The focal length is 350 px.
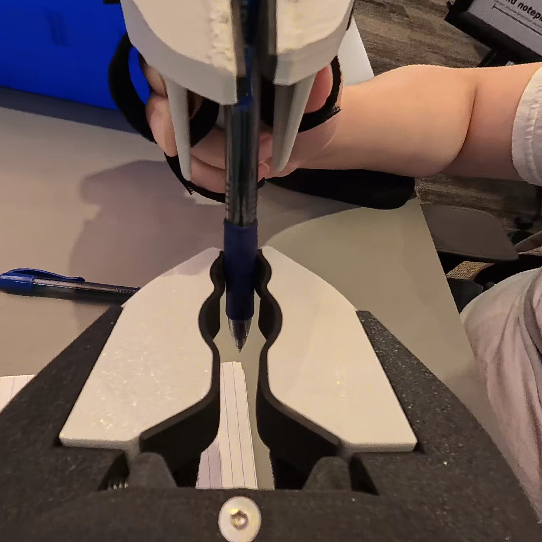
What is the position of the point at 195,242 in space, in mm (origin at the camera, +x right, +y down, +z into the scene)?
(-59, -22, 263)

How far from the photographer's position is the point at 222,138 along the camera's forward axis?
0.160 metres

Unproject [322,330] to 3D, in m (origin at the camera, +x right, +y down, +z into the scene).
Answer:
(0.012, 0.015, 0.090)

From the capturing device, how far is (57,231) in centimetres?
22.9

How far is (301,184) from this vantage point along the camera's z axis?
32.2cm

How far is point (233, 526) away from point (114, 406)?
31 mm

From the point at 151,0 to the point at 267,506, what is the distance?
0.101m

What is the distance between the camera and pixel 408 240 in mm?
342

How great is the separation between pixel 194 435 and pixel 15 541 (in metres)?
0.032

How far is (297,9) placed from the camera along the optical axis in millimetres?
72

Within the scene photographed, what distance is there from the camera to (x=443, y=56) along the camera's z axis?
7.756 feet

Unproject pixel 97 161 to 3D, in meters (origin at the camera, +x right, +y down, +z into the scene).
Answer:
(-0.139, -0.087, 0.268)

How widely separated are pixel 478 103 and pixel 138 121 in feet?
1.086

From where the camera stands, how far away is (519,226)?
1719 mm

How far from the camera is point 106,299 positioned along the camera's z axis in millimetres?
218

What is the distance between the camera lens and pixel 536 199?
1867mm

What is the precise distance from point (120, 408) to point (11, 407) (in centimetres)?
2.1
